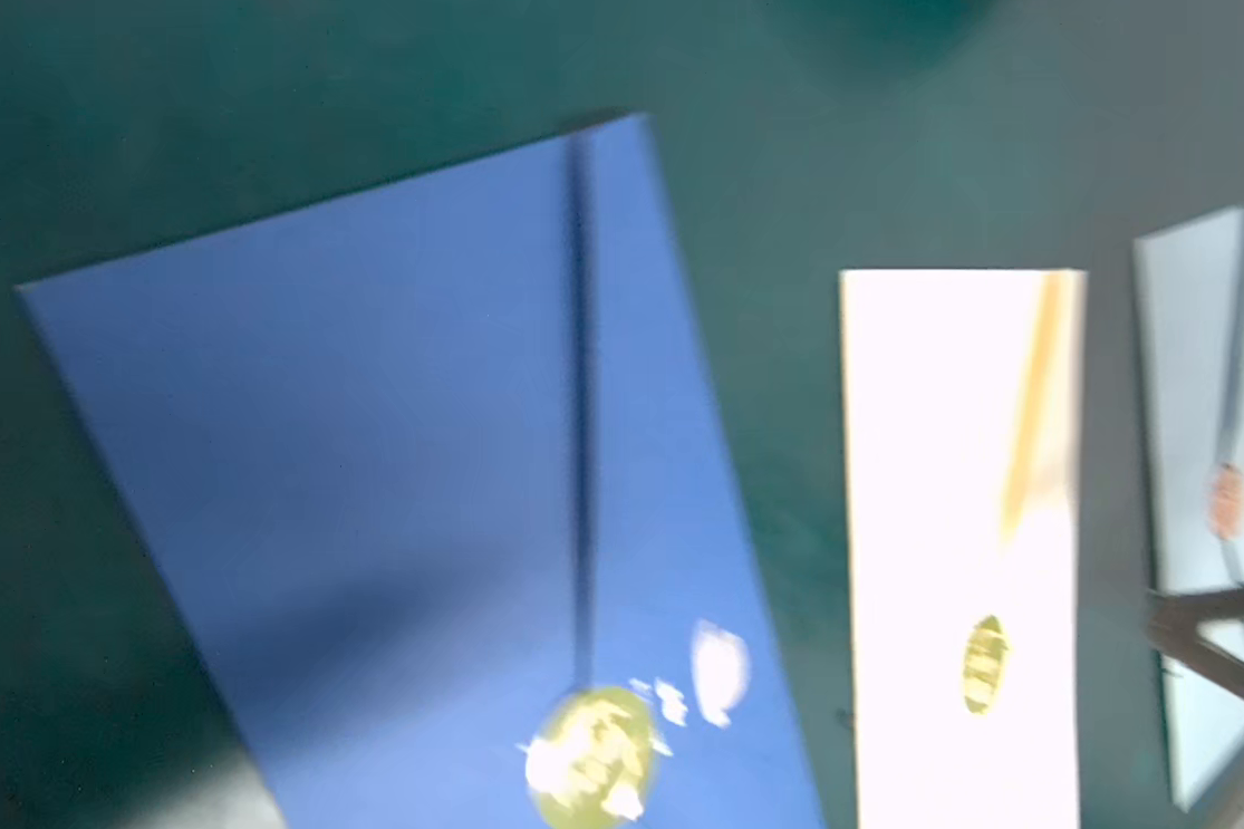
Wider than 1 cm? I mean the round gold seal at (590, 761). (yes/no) yes
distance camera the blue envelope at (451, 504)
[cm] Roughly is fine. about 14 cm
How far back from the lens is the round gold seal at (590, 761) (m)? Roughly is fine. about 0.16 m
